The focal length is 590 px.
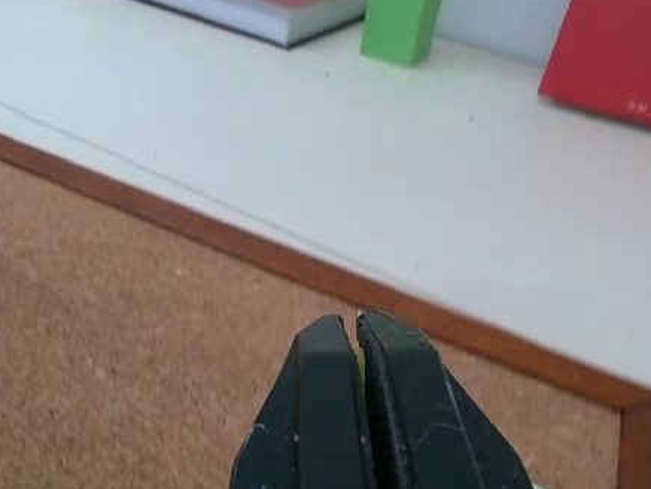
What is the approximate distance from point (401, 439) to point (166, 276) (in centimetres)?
17.8

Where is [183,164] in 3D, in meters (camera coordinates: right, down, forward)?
(-0.078, -0.044, 0.325)

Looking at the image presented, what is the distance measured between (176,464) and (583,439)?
5.17 inches

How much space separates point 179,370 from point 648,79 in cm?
44.0

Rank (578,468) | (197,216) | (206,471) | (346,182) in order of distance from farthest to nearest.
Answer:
(346,182), (197,216), (578,468), (206,471)

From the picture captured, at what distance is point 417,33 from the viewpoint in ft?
1.660

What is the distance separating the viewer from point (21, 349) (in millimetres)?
185

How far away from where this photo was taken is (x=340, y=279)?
0.240 metres

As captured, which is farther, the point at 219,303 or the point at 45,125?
the point at 45,125

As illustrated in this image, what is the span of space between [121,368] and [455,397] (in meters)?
0.142

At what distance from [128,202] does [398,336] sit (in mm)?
210

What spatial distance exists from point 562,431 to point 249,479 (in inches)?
6.43

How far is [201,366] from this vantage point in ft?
0.632

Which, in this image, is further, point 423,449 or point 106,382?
point 106,382

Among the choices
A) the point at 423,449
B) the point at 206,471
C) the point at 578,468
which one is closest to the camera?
the point at 423,449

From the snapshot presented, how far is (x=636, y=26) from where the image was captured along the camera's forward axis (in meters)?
0.460

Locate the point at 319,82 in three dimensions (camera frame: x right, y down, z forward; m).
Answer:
(-0.005, -0.124, 0.462)

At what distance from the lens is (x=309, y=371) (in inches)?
2.90

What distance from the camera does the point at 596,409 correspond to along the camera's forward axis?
0.206 meters

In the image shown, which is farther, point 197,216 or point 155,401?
point 197,216

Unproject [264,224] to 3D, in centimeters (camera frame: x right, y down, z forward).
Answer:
(-3.0, -0.9, 28.8)

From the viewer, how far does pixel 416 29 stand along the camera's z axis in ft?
1.652

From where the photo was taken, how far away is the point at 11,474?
0.149 m
